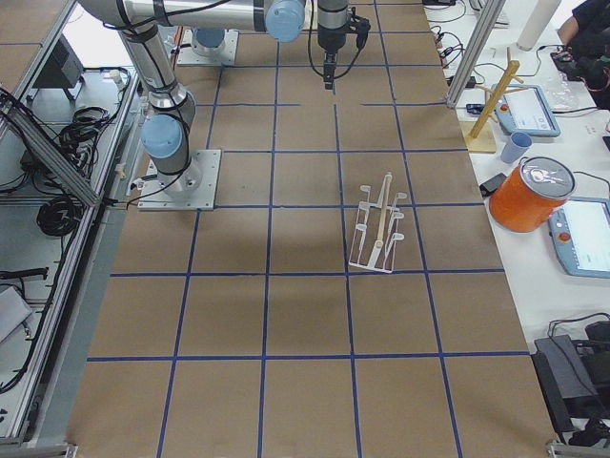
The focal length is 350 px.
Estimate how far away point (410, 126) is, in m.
1.354
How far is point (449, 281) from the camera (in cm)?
104.5
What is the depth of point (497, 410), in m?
0.876
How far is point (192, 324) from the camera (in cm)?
98.8
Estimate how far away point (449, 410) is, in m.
0.879
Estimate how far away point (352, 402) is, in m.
0.891
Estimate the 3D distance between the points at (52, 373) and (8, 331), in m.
0.285
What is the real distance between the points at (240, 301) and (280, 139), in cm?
63.0
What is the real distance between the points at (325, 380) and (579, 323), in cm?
79.3
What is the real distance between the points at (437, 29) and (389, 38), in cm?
32.0
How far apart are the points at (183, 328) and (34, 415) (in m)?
1.208
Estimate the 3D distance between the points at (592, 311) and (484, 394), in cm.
48.7
